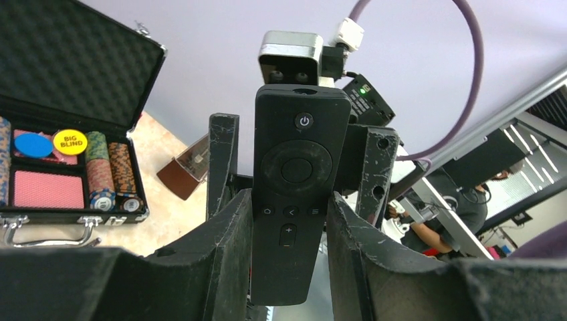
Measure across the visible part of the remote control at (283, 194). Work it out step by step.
Physical span ~ 3.6 cm
Edges: (252, 194), (329, 196)
Apparent span = sqrt((329 - 252)**2 + (196 - 194)**2) = 77 px
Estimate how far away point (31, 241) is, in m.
0.42
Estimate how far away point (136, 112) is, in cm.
64.0
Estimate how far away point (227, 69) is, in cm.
78.8
